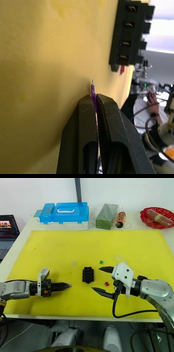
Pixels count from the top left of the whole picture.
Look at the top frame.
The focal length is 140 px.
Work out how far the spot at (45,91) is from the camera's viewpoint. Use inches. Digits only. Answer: 2.5
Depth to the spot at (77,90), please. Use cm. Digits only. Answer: 9.1
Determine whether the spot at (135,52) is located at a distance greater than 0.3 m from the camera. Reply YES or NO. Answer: NO
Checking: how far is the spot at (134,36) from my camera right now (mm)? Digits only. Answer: 156
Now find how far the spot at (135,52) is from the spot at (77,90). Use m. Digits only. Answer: 0.101
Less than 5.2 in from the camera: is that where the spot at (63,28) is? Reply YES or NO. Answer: YES
